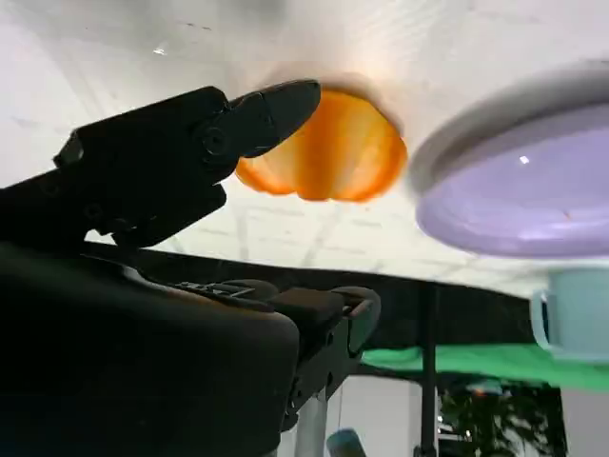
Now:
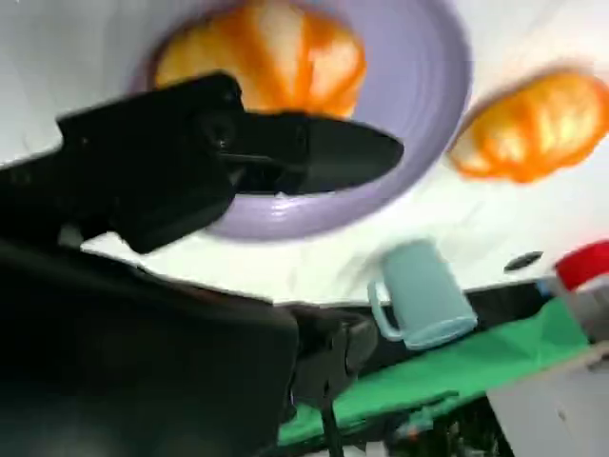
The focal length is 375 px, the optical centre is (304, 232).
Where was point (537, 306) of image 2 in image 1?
out of view
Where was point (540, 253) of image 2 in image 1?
out of view
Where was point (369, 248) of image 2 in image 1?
[549, 261]
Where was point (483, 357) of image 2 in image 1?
[595, 367]
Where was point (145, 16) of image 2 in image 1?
[507, 96]
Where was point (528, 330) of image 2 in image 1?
out of view
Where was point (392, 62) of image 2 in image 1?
out of view
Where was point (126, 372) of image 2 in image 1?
on the gripper
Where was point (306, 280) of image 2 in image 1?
[472, 268]
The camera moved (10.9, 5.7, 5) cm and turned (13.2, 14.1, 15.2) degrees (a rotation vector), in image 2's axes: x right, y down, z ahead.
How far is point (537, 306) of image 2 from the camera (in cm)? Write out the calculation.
Same point in image 1: out of view, so can't triangulate
Depth ≈ 84.6 cm
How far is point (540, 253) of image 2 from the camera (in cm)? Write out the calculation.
Same point in image 1: out of view, so can't triangulate
Depth ≈ 52.5 cm
